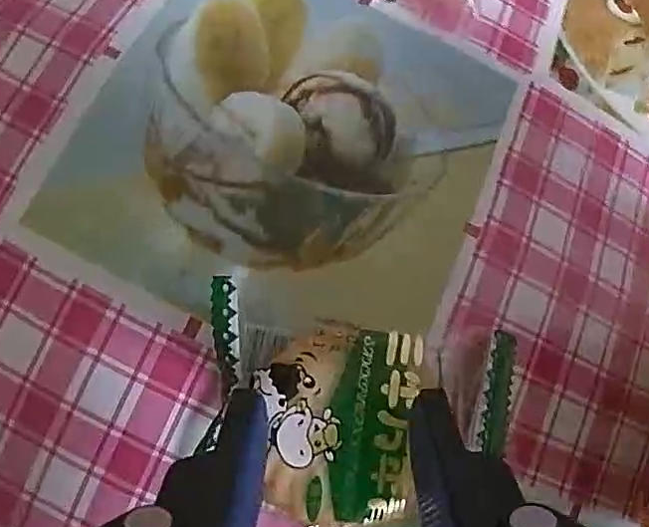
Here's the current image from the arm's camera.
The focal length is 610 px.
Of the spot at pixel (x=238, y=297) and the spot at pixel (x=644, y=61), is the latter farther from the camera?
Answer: Yes.
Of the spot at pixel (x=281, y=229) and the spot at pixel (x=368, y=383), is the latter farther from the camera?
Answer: No.
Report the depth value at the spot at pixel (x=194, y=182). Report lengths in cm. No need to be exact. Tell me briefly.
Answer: 16 centimetres from the camera.
